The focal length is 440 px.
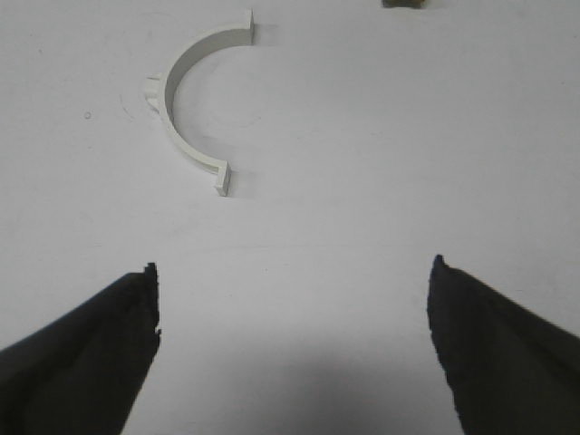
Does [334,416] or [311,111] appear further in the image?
[311,111]

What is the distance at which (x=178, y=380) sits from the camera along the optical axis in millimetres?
294

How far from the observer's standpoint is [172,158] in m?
0.339

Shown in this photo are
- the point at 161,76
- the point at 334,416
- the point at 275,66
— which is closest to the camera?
the point at 334,416

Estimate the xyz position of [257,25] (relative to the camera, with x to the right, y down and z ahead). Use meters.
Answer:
(-0.028, -0.143, 0.373)

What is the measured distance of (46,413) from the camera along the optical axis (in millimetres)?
68

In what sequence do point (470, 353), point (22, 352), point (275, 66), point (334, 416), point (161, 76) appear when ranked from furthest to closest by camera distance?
1. point (275, 66)
2. point (161, 76)
3. point (334, 416)
4. point (470, 353)
5. point (22, 352)

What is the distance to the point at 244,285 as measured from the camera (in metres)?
0.310

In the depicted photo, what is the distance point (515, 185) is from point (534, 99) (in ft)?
0.245

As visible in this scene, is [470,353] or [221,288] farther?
[221,288]

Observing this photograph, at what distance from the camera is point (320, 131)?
0.343m

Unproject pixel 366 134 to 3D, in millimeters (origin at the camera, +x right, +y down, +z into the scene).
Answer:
(58, -48, 342)

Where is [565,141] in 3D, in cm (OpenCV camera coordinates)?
(20.7, -4.2, 33.8)

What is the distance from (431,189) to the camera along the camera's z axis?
32.9cm

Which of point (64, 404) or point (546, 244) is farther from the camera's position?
point (546, 244)

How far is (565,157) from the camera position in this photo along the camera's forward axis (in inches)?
13.14

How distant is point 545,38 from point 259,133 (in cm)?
24.5

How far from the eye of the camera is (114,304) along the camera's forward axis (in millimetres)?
90

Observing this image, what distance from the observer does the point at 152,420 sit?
0.287 metres

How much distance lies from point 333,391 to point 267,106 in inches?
8.34

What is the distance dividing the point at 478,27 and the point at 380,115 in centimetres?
11.6

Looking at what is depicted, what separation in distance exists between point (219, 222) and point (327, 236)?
3.11 inches

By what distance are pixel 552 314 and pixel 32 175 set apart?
383mm
